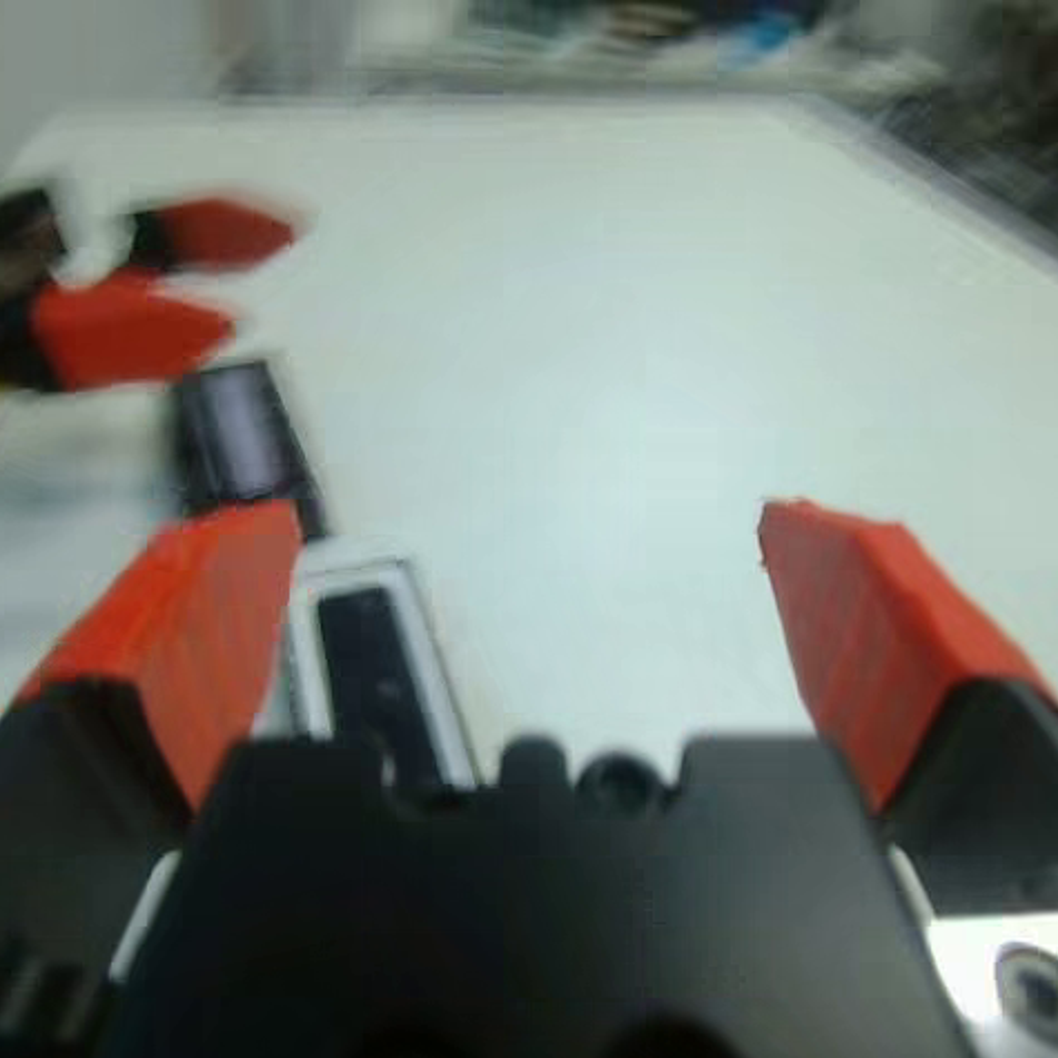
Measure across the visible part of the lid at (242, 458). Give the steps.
Real span ~ 5.0 cm
Edges: (173, 478), (300, 443)
Apparent span = sqrt((300 - 173)**2 + (478 - 443)**2) = 132 px
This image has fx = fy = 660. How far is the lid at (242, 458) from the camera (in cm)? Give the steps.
Distance from the camera = focal length * real span / apparent span = 660 * 5.0 / 132 = 25.0 cm
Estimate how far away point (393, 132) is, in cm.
62.1
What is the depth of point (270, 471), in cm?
26.3
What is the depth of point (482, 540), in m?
0.283
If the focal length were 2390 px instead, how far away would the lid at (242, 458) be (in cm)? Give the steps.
Distance from the camera = focal length * real span / apparent span = 2390 * 5.0 / 132 = 90.5 cm
